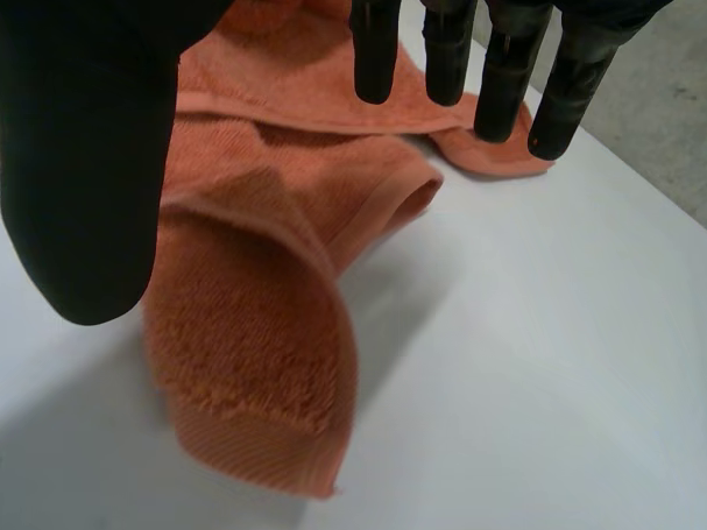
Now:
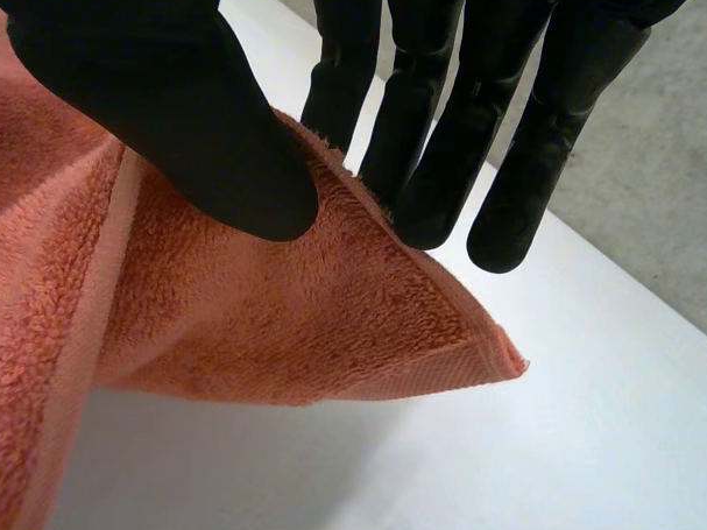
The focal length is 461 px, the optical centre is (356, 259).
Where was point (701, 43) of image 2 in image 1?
out of view
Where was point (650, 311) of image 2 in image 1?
[610, 166]
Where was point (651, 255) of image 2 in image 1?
[614, 117]
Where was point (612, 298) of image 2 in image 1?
[577, 152]
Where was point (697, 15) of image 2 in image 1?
out of view
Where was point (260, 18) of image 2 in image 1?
out of view
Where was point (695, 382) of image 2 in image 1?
[645, 220]
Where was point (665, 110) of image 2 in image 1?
out of view
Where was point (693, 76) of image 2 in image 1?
out of view
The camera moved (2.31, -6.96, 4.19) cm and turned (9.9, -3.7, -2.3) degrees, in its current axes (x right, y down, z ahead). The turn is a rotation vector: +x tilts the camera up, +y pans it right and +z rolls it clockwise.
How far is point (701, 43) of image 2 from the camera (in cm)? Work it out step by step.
Match in image 1: out of view, so can't triangulate
Depth by eye: about 51.8 cm
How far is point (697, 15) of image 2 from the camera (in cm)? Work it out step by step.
Match in image 1: out of view, so can't triangulate
Depth by eye: about 51.3 cm
